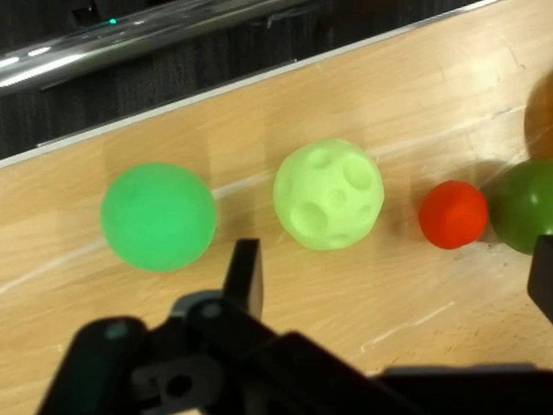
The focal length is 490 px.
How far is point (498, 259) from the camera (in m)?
0.359
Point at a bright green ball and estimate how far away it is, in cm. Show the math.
Pixel: (158, 217)
Edges: (100, 217), (216, 217)
Span in pixels = 216 - 100 = 116 px
True span: about 5.8 cm
Distance = focal length * true span / span in pixels = 490 * 5.8 / 116 = 24.5 cm
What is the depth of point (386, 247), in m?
0.337
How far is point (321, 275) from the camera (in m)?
0.329
